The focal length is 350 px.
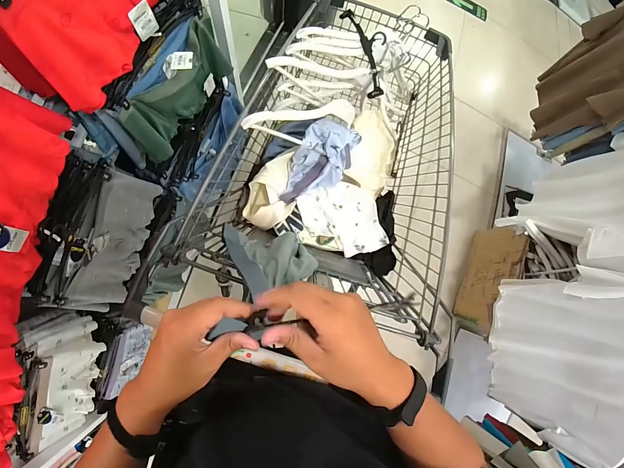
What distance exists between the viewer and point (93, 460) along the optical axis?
0.833 ft

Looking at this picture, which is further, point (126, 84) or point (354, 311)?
point (126, 84)

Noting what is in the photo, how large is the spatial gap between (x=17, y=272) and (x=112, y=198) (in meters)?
0.250

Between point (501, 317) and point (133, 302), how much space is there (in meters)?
1.093

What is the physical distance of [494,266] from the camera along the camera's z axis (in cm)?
118.8

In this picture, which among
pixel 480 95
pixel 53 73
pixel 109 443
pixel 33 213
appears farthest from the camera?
pixel 480 95

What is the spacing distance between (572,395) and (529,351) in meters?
0.212

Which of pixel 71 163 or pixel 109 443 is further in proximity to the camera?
pixel 71 163

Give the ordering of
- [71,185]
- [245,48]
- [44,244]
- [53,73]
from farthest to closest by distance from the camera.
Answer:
[245,48] → [71,185] → [44,244] → [53,73]

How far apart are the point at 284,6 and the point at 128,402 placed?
5.001 ft

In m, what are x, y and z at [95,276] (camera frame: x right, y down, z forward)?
(-0.441, 0.085, 0.605)

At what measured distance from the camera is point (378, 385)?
0.952ft

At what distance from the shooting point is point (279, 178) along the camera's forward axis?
2.672 feet

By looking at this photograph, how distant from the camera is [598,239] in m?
0.663

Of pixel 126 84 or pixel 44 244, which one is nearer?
pixel 44 244

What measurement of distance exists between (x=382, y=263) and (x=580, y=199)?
105.2cm

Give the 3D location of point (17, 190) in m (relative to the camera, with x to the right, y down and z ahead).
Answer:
(-0.375, -0.062, 0.321)

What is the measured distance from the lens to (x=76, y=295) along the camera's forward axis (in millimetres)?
548

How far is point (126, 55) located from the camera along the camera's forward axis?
443 mm

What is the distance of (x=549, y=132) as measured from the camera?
3.773ft

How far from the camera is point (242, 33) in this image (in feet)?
4.836

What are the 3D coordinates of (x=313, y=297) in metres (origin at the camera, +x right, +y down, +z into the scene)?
(0.001, 0.053, 0.284)

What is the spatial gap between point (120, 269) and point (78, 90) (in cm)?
46.1
